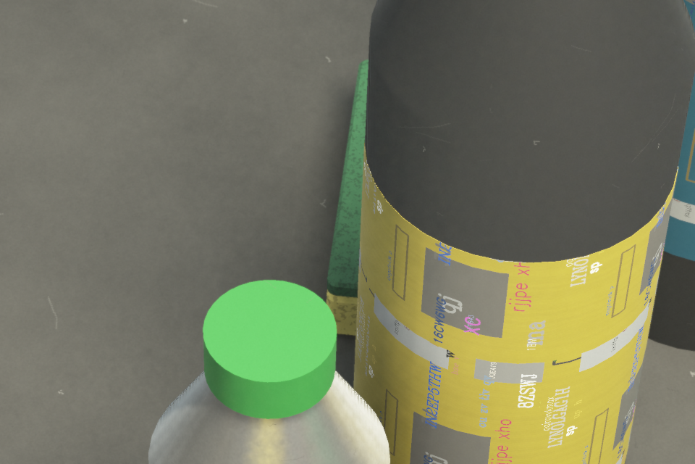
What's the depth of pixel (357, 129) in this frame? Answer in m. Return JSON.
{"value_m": 0.780}
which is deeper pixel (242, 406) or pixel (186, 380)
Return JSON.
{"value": "pixel (186, 380)"}
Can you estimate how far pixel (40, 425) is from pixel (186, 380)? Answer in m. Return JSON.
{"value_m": 0.046}
